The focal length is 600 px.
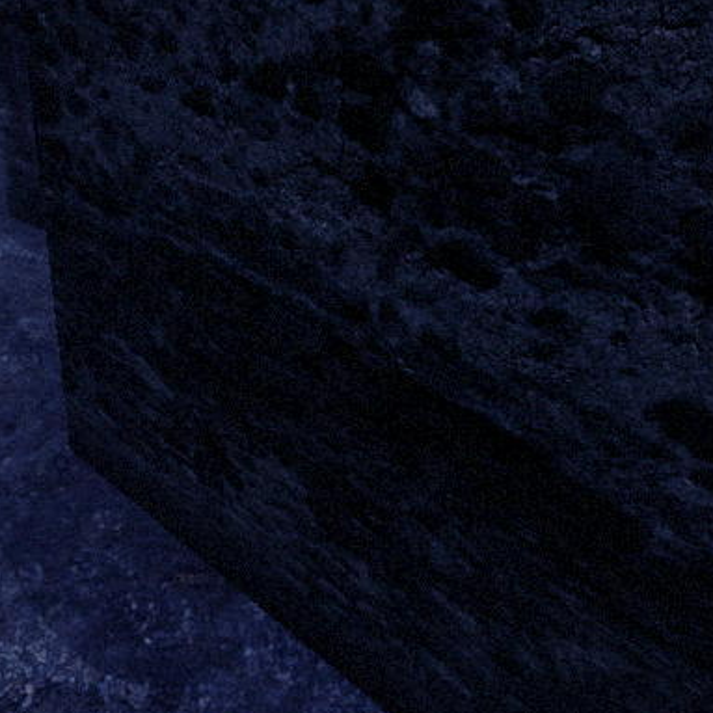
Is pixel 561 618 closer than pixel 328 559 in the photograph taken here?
Yes

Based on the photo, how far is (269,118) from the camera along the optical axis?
7.16 ft

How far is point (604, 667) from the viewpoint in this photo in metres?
2.49

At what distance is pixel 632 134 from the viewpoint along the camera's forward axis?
5.07ft

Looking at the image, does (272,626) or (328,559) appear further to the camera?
(272,626)

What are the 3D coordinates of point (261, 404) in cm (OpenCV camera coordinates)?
(-48, 24, 297)

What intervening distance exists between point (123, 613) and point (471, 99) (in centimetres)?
363

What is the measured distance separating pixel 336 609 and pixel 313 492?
34.3 inches

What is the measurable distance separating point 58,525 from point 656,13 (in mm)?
4384

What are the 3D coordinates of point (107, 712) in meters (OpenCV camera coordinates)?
(-1.40, 1.99, 3.37)

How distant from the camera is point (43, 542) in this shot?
4.03 meters

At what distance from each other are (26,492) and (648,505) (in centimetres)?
408

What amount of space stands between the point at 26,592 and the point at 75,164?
105 inches

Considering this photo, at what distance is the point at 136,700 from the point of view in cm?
344

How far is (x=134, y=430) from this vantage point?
387 centimetres

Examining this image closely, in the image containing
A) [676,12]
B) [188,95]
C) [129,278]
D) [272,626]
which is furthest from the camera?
[272,626]

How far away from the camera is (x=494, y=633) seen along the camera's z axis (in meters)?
2.78

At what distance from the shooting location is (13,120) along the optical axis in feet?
20.4

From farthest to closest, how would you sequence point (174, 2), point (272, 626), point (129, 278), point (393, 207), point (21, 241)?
point (21, 241)
point (272, 626)
point (129, 278)
point (174, 2)
point (393, 207)

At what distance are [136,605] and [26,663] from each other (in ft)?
2.14

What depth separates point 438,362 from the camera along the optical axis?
2.23 metres

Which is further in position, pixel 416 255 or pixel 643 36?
pixel 416 255

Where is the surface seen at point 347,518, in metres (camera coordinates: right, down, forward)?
(-0.05, 0.81, 3.00)
